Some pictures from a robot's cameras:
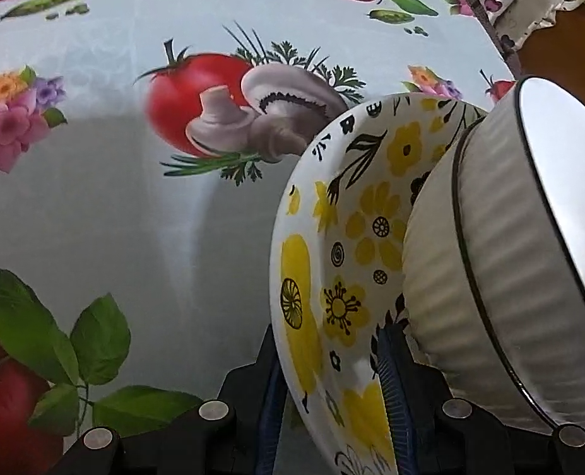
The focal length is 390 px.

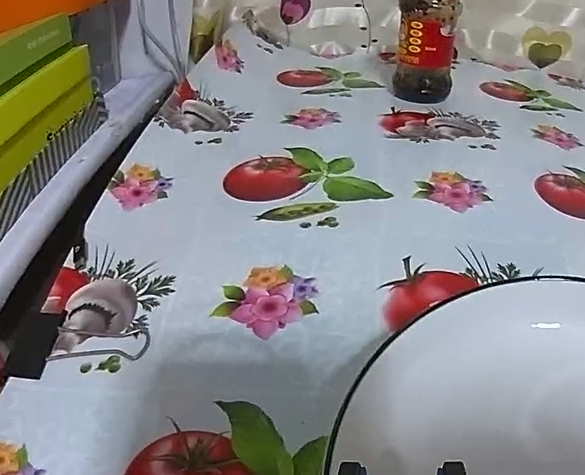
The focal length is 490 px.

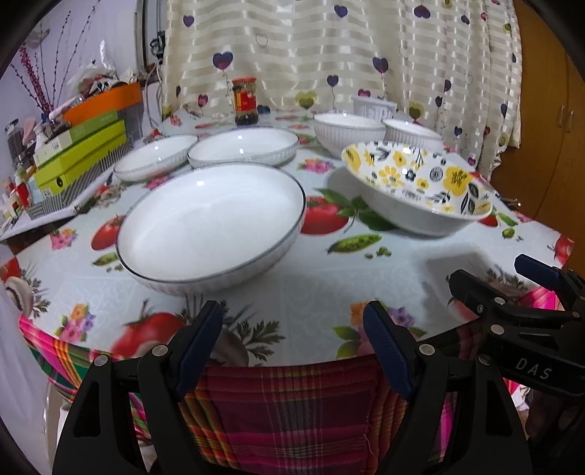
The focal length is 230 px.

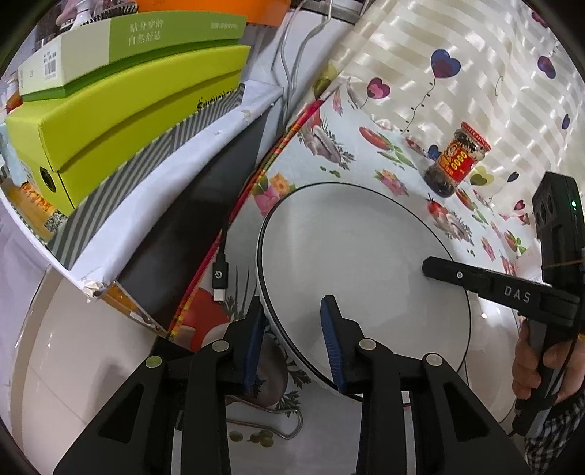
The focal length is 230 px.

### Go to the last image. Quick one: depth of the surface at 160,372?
It's 6 centimetres away.

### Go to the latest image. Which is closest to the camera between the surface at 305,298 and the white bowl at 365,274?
The surface at 305,298 is in front.

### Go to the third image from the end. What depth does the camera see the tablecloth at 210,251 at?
31 centimetres from the camera.

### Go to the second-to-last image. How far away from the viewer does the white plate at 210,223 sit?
It's roughly 21 centimetres from the lens.

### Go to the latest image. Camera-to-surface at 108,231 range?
13 centimetres from the camera.

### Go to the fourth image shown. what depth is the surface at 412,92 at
The surface at 412,92 sits about 32 centimetres away.

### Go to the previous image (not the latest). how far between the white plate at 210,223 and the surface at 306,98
It comes to 64 centimetres.

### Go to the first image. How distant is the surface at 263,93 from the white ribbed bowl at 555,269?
15 centimetres

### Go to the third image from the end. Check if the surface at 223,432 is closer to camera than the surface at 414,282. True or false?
true

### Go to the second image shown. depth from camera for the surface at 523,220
32 centimetres.

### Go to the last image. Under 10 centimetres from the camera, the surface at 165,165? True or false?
false

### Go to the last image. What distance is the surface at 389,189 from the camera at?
Looks like 26 centimetres.

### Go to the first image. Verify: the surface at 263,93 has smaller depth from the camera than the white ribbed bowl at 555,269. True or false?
false

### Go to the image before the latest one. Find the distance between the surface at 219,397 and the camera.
It's roughly 10 centimetres from the lens.

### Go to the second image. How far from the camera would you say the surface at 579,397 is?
The camera is 16 centimetres from the surface at 579,397.

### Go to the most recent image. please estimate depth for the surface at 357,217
Around 19 centimetres.

